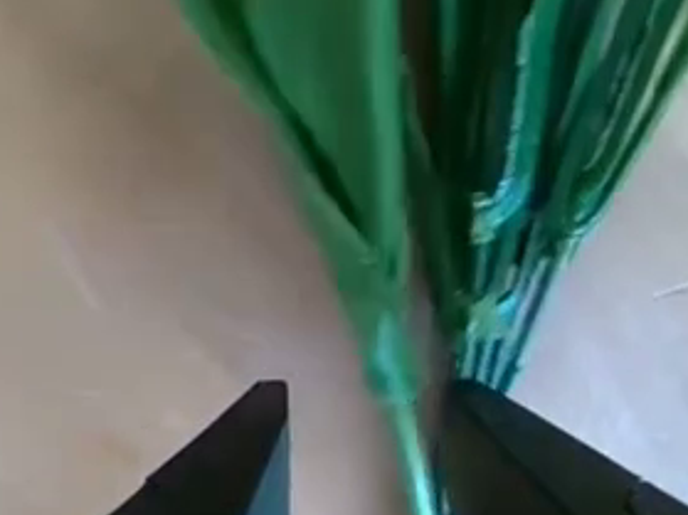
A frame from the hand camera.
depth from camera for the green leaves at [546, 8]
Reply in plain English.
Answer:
Roughly 9.3 cm from the viewpoint.
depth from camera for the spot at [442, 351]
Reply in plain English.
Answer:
Roughly 11.5 cm from the viewpoint.
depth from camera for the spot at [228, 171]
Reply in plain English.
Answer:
Roughly 11.6 cm from the viewpoint.
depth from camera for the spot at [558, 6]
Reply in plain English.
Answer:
Roughly 9.3 cm from the viewpoint.
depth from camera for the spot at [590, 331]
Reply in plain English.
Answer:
Roughly 12.5 cm from the viewpoint.
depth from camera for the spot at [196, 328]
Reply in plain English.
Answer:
Roughly 13.0 cm from the viewpoint.
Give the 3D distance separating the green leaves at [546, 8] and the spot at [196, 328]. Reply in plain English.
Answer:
It's about 7.2 cm.
